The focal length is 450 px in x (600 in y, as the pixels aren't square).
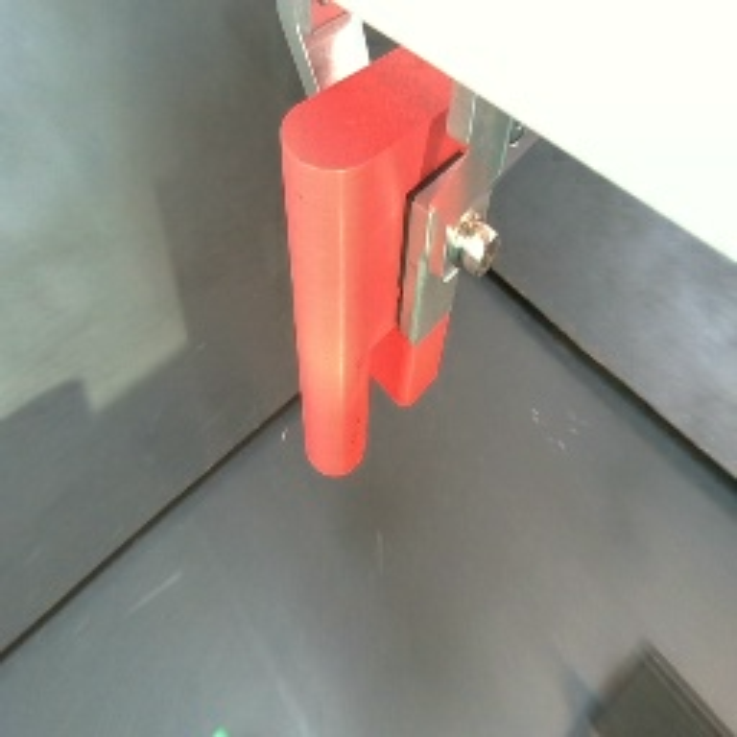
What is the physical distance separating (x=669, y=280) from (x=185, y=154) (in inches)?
11.93

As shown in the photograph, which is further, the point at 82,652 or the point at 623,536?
the point at 623,536

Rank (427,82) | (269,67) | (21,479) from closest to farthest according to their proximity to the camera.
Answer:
(427,82)
(21,479)
(269,67)

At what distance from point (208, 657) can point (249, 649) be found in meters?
0.02

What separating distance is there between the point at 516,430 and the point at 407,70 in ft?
0.69

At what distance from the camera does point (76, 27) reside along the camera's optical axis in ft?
0.74

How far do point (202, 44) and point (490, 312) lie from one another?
233 millimetres

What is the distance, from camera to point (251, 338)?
279 millimetres

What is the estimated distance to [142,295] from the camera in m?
0.25

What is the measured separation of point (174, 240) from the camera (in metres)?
0.26

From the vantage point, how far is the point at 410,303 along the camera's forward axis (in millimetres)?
140

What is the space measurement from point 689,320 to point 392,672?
0.24 metres

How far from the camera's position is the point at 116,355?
9.57 inches

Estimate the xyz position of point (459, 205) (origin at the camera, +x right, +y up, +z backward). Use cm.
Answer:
(2.7, 3.4, -12.2)

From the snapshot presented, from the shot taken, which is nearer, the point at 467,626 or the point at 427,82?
the point at 427,82

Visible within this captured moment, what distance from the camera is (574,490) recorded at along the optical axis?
0.27 m

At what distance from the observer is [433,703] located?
22.1cm

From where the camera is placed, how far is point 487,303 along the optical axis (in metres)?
0.34

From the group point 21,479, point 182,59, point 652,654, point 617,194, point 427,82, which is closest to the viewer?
point 427,82

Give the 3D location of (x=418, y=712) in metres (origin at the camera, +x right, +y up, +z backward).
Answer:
(0.029, -0.125, -0.219)

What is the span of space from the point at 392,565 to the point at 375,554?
0.01 m

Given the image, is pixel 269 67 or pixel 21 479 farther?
pixel 269 67

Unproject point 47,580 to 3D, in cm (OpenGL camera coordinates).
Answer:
(-16.2, -8.1, -23.2)
